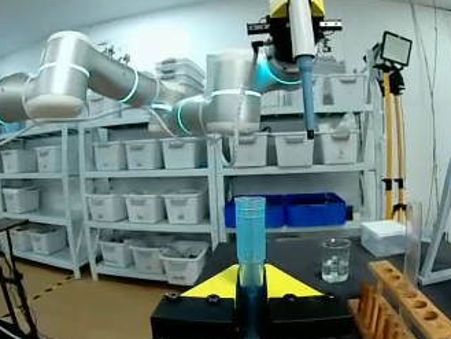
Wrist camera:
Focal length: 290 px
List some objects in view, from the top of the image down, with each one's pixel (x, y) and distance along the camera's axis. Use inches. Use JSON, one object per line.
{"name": "white box", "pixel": [337, 147], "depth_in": 76.0}
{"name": "white box", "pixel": [292, 148], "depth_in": 75.9}
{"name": "white box", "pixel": [248, 150], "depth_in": 78.2}
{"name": "white box", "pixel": [187, 153], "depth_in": 82.6}
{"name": "white box", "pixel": [140, 154], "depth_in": 84.4}
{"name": "white box", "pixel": [107, 155], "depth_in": 85.3}
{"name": "white box", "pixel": [13, 161], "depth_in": 86.5}
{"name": "white box", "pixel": [22, 199], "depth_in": 90.1}
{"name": "blue plastic bin", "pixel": [274, 203], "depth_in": 95.7}
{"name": "white box", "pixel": [181, 206], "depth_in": 82.8}
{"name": "white box", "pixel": [107, 207], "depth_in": 82.9}
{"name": "white box", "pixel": [141, 207], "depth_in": 83.2}
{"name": "blue plastic bin", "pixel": [309, 209], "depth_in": 76.1}
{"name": "white box", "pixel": [388, 238], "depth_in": 26.2}
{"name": "white box", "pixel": [47, 240], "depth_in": 88.7}
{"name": "white plastic bin", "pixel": [183, 262], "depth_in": 75.5}

